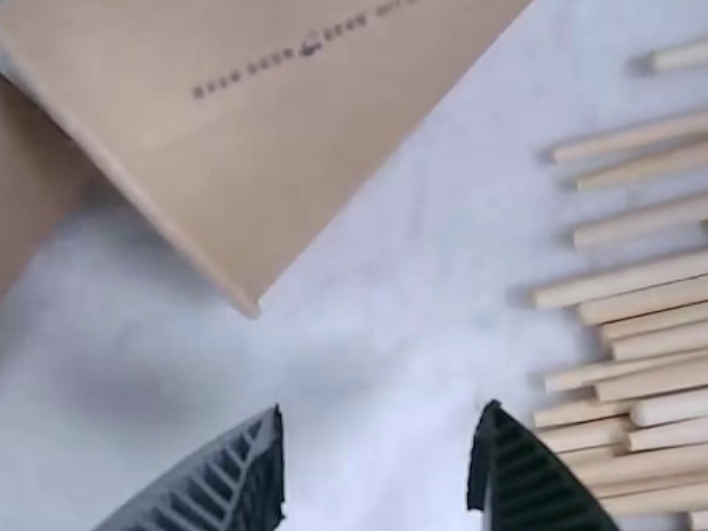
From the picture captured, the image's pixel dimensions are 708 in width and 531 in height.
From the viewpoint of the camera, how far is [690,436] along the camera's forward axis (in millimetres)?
137

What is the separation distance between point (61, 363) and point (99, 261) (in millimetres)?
25

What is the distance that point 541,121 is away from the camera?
0.505ft

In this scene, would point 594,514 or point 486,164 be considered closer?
point 594,514

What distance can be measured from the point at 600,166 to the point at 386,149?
0.051 metres

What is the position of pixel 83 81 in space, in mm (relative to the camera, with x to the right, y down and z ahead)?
(-37, -25, 98)

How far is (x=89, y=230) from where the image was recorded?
0.523 ft

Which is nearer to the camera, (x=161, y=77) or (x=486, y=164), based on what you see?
(x=161, y=77)

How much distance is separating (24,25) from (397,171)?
8.1 cm

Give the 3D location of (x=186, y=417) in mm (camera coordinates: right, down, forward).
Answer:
(-38, 34, 156)

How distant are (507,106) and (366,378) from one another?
6.5 cm

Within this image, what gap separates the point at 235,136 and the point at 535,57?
7.8cm

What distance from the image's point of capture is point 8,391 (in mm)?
159

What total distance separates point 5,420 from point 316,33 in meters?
0.115

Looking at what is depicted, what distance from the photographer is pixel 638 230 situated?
14.6 centimetres

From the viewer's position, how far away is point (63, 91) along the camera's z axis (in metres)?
0.097

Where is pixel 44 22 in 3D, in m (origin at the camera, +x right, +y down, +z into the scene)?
(-0.043, -0.034, 0.099)

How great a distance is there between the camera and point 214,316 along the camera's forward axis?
6.18 inches

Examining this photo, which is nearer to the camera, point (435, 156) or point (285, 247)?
point (285, 247)

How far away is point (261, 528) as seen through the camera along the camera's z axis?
0.113 meters

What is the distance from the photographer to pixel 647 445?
138mm
